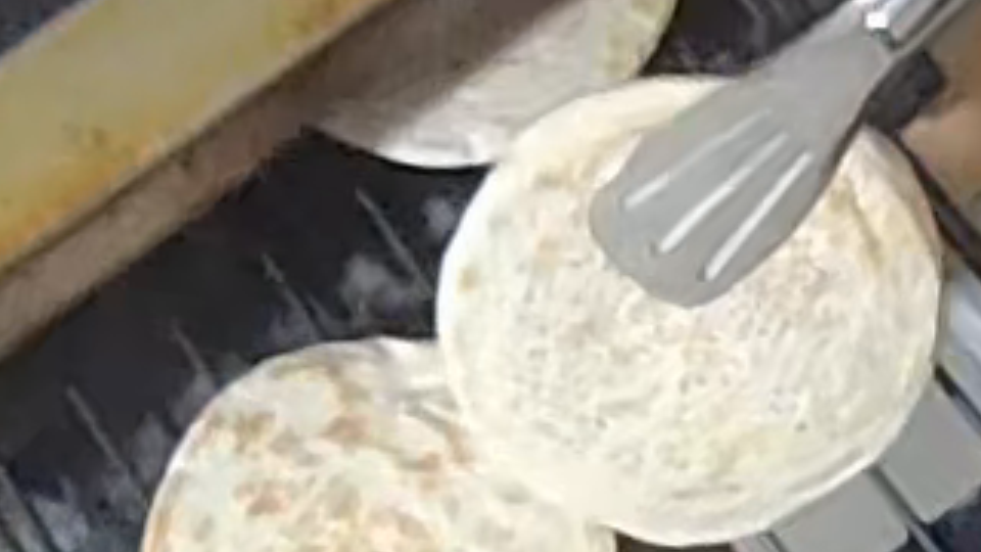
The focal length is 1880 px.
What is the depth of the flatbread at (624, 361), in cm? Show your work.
Opposite edges: (435, 313), (942, 313)
Physical size ≈ 13.1 cm
Size in the image = 942 - 435 = 507 px
Distance from the camera = focal length · physical size / size in the image = 1880 · 13.1 / 507 = 48.6 cm
